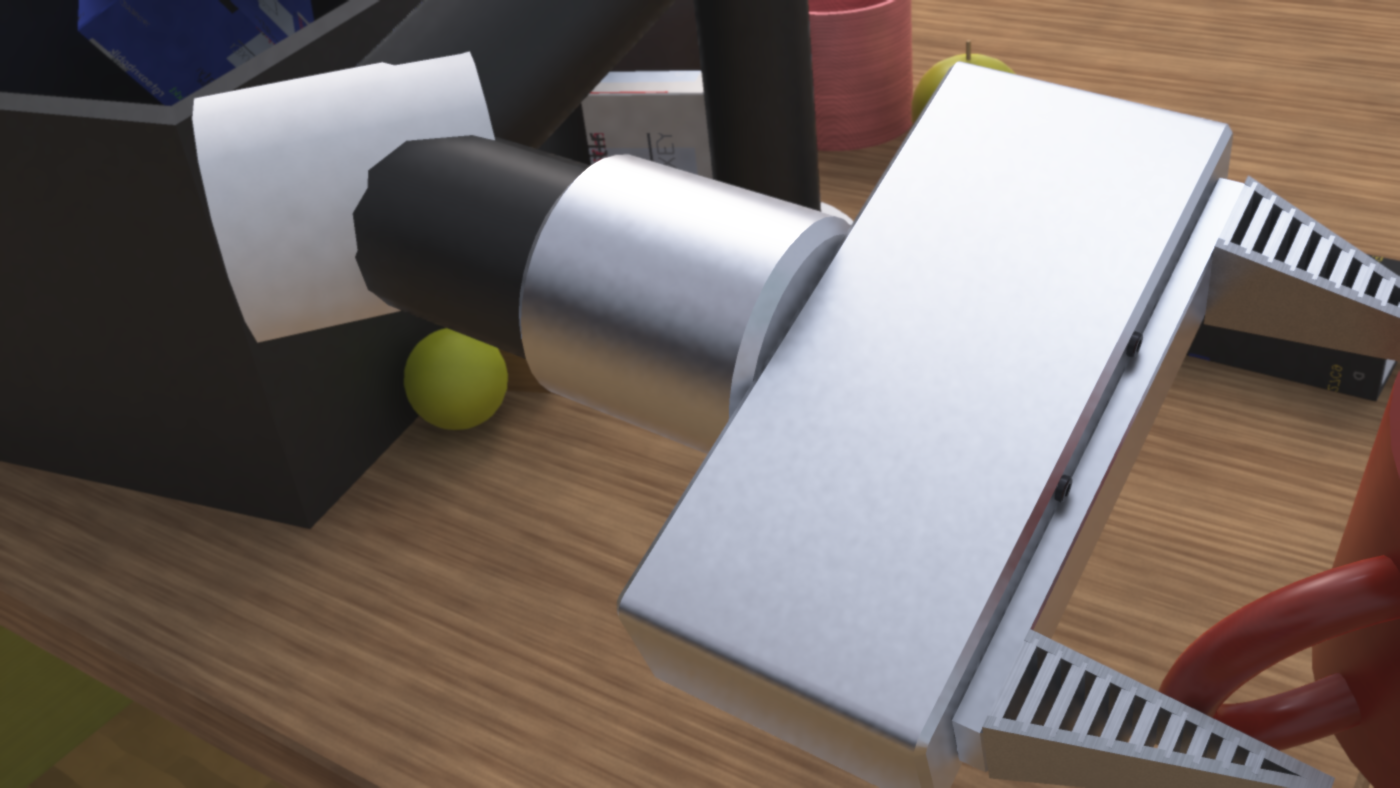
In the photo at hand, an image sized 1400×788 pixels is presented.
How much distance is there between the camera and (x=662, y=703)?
0.455m

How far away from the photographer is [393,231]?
319mm

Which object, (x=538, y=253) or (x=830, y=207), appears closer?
(x=538, y=253)

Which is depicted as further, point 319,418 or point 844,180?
point 844,180

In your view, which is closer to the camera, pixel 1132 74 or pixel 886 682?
pixel 886 682

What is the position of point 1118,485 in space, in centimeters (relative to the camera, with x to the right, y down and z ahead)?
(8.0, 1.8, 26.9)

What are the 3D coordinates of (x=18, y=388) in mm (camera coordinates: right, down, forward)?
(-279, -2, 576)

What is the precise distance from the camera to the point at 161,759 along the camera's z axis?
4.486 feet

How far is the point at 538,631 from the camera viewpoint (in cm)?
48.9

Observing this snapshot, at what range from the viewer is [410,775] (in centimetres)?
44.0

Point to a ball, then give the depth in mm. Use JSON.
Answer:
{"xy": [455, 380], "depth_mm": 569}

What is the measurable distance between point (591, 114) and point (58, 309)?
0.262 metres

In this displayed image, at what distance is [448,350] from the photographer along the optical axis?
22.53 inches

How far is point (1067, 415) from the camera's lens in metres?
0.255

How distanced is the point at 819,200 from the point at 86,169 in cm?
30.1

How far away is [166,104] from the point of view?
0.669 metres

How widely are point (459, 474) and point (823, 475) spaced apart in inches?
13.14

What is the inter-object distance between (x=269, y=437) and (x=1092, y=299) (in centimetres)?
35.3
